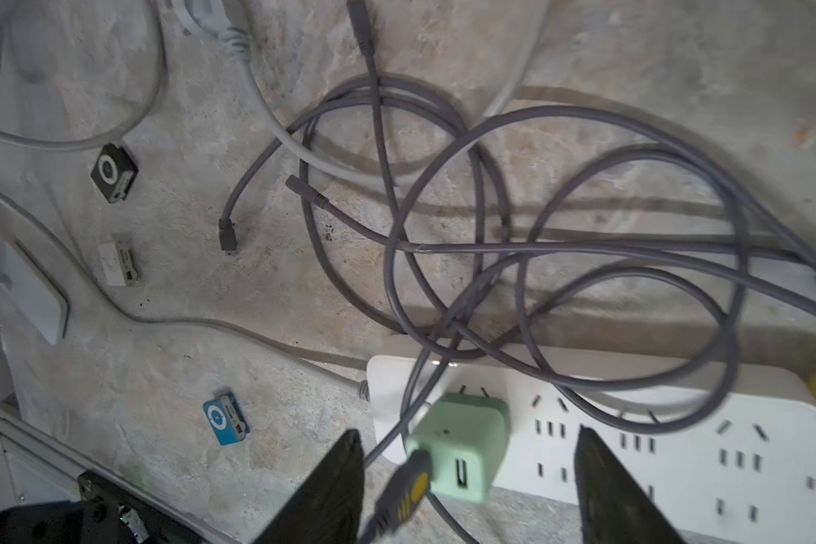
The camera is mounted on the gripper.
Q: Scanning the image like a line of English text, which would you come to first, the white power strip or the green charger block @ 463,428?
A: the green charger block
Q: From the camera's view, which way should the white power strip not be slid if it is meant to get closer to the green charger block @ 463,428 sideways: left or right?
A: right
